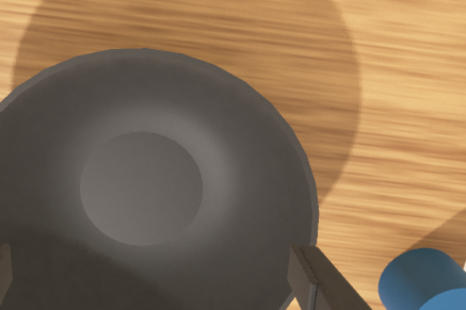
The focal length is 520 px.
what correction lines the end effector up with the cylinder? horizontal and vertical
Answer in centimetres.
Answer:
Right 14.2 centimeters and down 8.9 centimeters
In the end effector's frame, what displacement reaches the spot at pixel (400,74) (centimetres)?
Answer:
Right 12.5 centimeters, up 2.0 centimeters and forward 14.7 centimeters
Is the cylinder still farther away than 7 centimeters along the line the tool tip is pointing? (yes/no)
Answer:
Yes
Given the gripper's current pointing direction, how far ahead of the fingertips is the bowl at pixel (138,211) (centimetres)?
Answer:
14.6 centimeters
